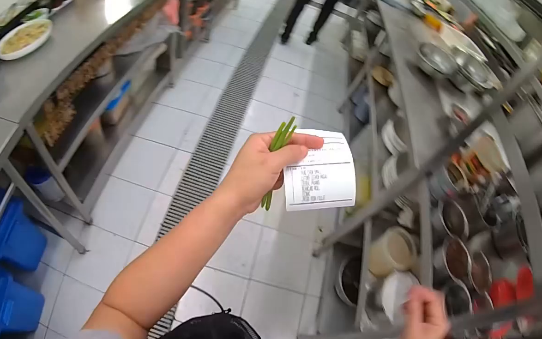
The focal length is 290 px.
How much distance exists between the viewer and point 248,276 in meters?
1.334

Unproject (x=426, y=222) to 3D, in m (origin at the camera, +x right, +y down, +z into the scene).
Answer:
(0.425, 0.134, 0.682)

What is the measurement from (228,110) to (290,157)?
172.8 cm

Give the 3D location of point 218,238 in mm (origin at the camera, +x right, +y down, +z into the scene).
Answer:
(-56, 74, 297)

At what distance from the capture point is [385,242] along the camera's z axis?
2.867 ft

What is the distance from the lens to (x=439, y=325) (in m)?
0.268

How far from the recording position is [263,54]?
2.412 metres

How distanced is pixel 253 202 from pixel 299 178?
57mm

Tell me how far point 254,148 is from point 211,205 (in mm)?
74

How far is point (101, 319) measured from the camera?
0.794 feet

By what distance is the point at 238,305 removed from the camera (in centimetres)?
126.5

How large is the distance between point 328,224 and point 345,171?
1.368m

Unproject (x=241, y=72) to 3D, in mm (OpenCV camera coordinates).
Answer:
(-234, -784, 2193)

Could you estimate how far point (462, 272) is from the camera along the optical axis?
1.865ft

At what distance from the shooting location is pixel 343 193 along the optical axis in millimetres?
310

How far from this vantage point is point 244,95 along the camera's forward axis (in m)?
2.068
